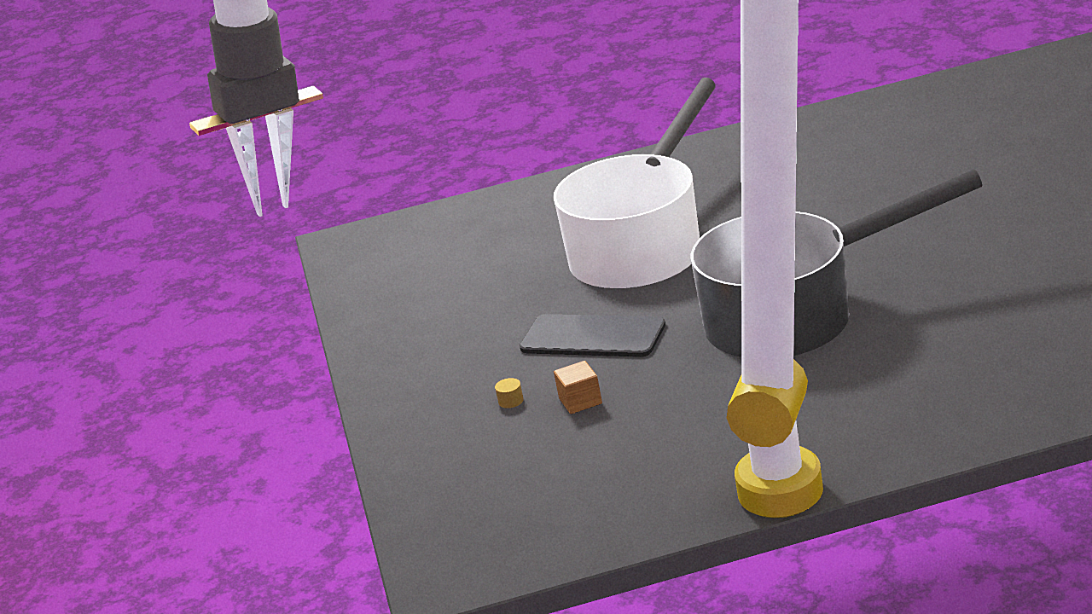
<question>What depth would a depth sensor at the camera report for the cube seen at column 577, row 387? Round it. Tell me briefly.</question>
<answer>Roughly 2.1 m.</answer>
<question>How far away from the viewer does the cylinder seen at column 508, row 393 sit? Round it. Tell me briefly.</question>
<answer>It's roughly 2.1 m from the lens.</answer>
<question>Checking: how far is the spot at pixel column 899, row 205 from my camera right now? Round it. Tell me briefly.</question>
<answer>It's 2.2 m away.</answer>
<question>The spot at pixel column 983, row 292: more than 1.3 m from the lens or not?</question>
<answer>yep</answer>
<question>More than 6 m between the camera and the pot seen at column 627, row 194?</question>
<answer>nope</answer>
